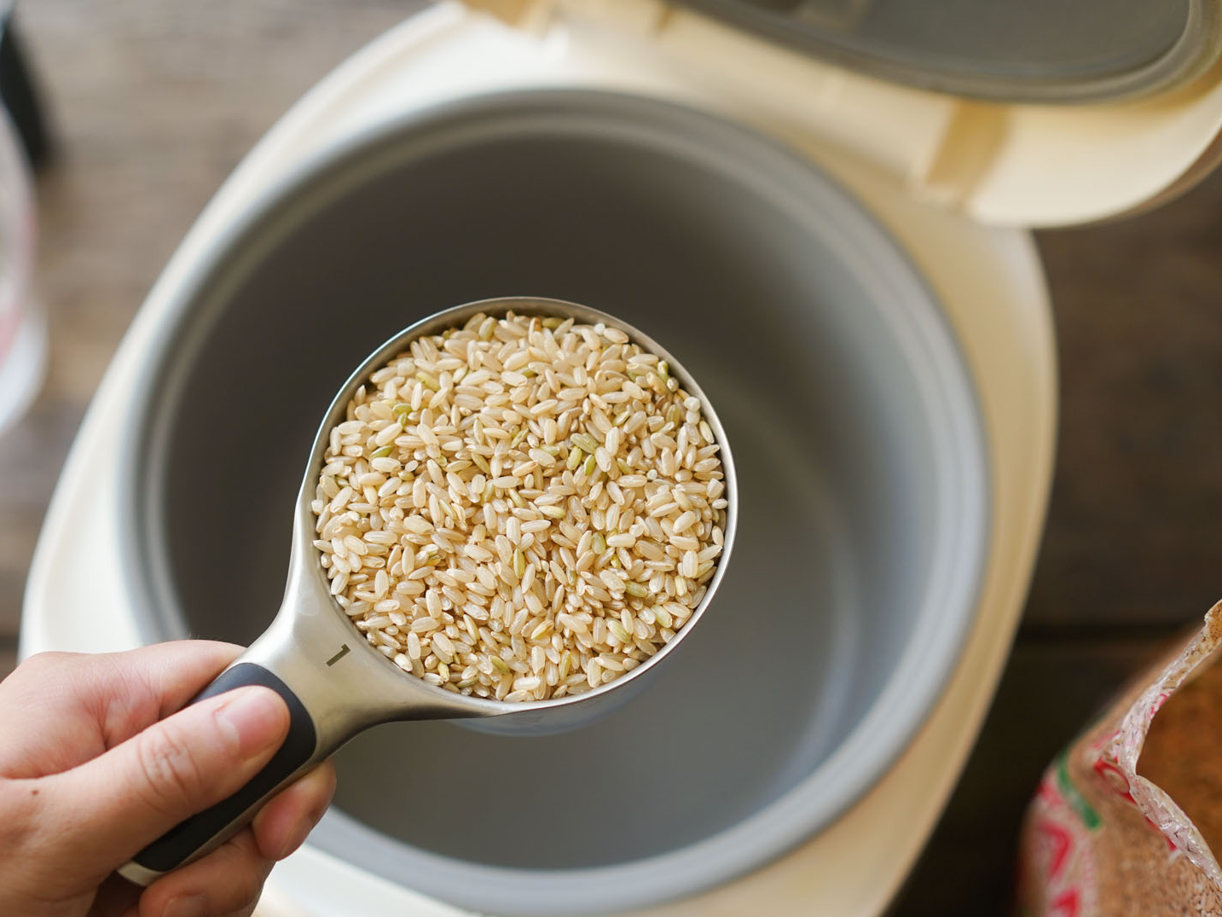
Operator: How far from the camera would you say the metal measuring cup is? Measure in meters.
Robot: It's roughly 0.314 m from the lens.
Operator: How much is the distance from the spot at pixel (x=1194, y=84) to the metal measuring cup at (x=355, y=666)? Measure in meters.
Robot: Roughly 0.233 m.
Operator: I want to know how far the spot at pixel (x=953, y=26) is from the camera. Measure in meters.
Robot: The depth is 0.379 m.
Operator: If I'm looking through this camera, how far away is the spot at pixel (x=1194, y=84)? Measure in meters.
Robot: I'd estimate 0.353 m.
